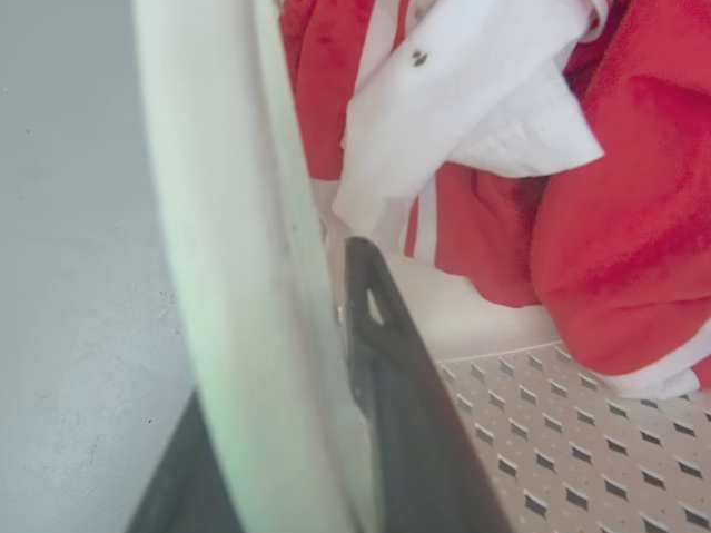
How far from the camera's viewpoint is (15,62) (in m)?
0.401

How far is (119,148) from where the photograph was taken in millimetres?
407

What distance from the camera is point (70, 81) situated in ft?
1.334

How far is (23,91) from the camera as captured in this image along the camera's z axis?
0.405 m

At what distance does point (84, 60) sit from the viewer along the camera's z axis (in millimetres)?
407

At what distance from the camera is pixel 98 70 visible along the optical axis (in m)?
0.408

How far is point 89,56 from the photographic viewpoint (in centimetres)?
40.7

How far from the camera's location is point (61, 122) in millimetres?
409
